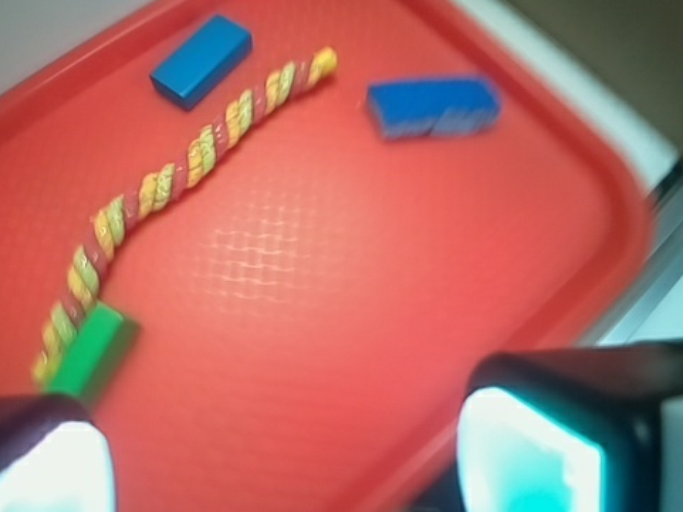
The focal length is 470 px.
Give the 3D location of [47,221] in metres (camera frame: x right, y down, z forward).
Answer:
(-0.159, -0.018, 0.235)

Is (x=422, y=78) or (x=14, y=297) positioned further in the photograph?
(x=422, y=78)

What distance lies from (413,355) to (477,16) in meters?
0.224

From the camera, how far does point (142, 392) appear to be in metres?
0.221

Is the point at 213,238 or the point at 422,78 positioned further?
the point at 422,78

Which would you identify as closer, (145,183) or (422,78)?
(145,183)

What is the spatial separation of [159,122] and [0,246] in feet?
0.362

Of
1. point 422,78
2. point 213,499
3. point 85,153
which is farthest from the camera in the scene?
point 422,78

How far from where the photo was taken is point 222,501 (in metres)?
0.214

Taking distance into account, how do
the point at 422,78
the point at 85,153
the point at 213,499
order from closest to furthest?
the point at 213,499 → the point at 85,153 → the point at 422,78

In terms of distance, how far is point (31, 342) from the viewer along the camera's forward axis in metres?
0.220

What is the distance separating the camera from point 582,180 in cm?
27.6

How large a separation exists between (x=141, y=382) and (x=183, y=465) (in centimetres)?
4.5

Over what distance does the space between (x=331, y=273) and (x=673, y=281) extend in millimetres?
188

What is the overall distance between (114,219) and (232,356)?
92mm

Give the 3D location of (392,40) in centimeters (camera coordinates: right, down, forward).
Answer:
(3.3, -13.4, 28.9)

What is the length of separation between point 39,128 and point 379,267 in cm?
21.1

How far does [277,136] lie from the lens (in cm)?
26.2

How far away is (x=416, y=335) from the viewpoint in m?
0.244

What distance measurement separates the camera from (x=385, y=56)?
0.936ft

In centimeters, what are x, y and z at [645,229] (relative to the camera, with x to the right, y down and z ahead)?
(16.3, -1.4, 25.8)

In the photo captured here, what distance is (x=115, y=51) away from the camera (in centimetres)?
25.9

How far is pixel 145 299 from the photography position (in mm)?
231
